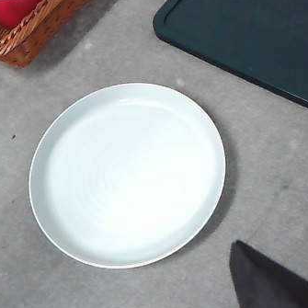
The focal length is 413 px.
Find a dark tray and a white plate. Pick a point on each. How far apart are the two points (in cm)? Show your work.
Dark tray: pixel (300, 28), depth ≈ 40.9 cm
White plate: pixel (127, 174), depth ≈ 39.5 cm
Difference across the image ≈ 22.3 cm
Depth difference = 40.9 - 39.5 = 1.4 cm
Straight-line distance = √(difference across the image² + depth difference²) = √(22.3² + 1.4²) = 22.3 cm
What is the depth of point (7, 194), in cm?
42.8
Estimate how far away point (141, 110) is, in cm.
42.0
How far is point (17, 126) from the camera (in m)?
0.463
